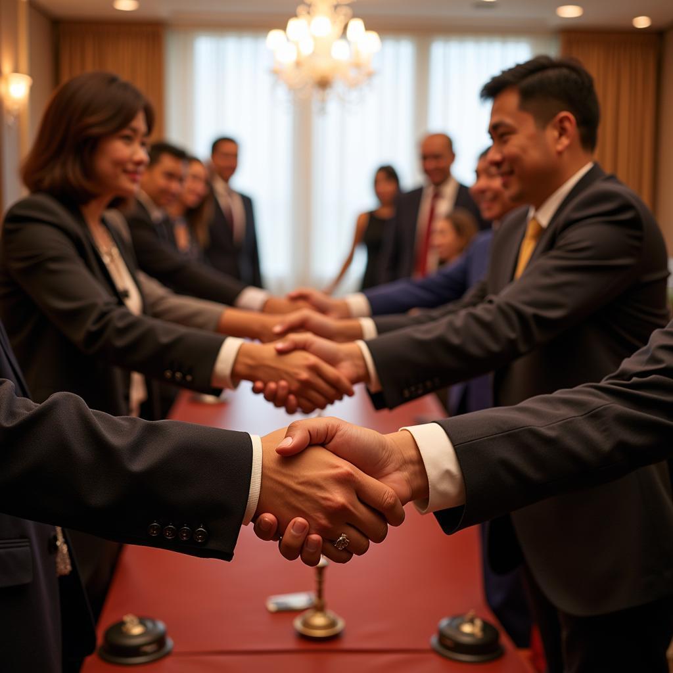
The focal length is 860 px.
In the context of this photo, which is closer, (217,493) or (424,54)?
(217,493)

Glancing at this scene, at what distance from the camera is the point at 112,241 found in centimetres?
247

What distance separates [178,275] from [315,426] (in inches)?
91.2

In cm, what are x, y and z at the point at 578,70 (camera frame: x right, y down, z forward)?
(56, -62, 199)

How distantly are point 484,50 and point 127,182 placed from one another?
27.9 feet

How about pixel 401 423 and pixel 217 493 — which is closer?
pixel 217 493

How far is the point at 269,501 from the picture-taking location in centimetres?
133

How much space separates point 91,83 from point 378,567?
1.43 m

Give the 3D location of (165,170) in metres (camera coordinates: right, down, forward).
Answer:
(-0.94, -0.91, 4.73)

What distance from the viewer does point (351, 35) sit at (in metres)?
7.03

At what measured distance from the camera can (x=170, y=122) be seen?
10117 millimetres

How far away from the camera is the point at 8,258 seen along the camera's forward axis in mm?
2059

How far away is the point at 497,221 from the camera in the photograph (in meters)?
3.32

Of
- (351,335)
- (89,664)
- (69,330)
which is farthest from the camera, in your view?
(351,335)

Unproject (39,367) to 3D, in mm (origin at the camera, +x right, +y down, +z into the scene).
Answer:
(-696, 72, 2006)

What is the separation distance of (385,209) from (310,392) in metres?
5.75

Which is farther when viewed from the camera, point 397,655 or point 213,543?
point 397,655

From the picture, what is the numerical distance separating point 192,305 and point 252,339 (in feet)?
0.83

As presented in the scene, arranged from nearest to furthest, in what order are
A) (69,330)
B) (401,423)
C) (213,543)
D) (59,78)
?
(213,543)
(69,330)
(401,423)
(59,78)

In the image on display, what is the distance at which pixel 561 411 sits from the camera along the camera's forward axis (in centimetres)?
133

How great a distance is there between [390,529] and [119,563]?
2.23ft

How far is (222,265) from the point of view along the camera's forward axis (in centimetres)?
691

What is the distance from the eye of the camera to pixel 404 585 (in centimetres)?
189
